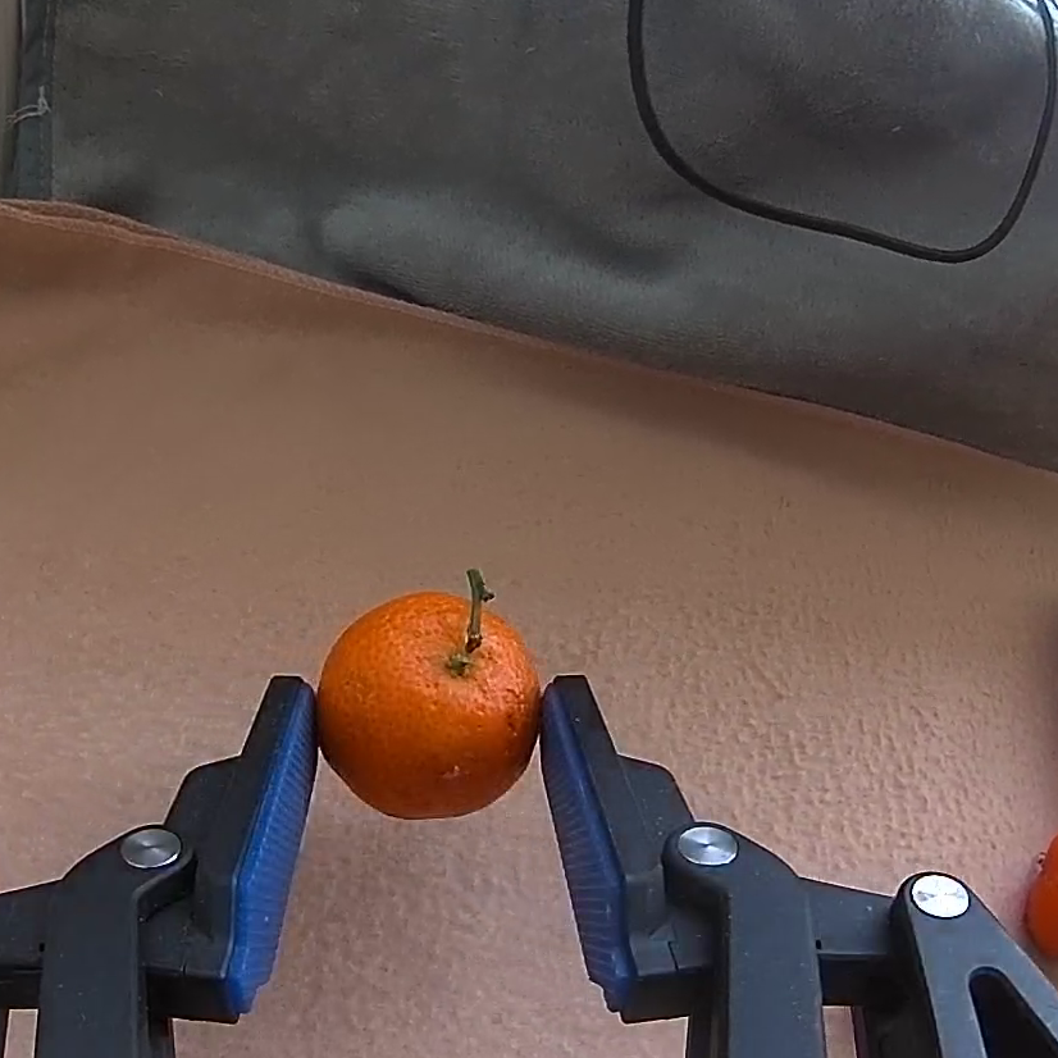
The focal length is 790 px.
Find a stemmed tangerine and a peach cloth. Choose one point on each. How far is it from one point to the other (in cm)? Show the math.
Stemmed tangerine: at (427, 721), depth ~ 10.9 cm
Peach cloth: at (60, 518), depth ~ 18.0 cm
Gap across the image ~ 9.5 cm
Depth gap = 18.0 - 10.9 = 7.1 cm
Total distance = sqrt(gap across the image**2 + depth gap**2) = sqrt(9.5**2 + 7.1**2) = 11.9 cm
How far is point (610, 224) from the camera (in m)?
0.236
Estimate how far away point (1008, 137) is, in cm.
19.1
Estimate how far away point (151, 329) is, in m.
0.228
